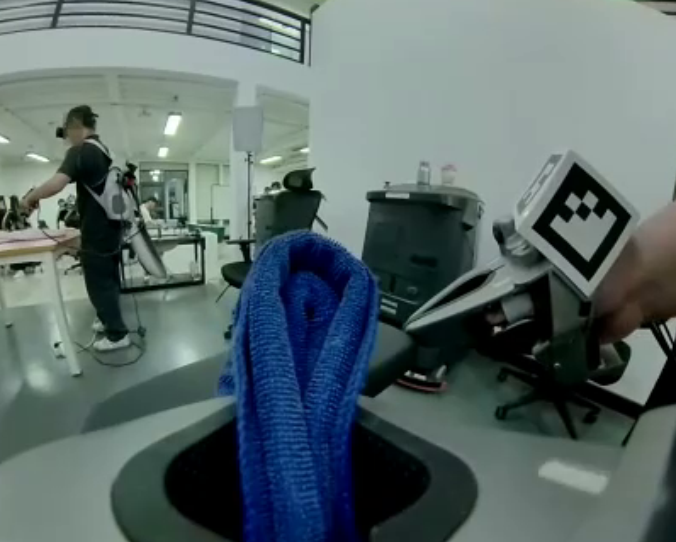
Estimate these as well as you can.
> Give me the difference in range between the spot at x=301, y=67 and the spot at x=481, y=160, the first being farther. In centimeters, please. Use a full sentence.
The distance from the camera to the spot at x=301, y=67 exceeds that to the spot at x=481, y=160 by 110 centimetres.
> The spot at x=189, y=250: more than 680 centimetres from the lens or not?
no
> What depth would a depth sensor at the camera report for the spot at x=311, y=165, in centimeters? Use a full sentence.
Along the camera's viewing axis, the spot at x=311, y=165 is 300 centimetres out.
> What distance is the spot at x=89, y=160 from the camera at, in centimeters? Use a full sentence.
From the viewpoint of this photo, the spot at x=89, y=160 is 89 centimetres away.
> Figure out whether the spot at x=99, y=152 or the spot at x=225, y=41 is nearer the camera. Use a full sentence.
Of the two, the spot at x=225, y=41 and the spot at x=99, y=152, the one nearest the camera is the spot at x=99, y=152.
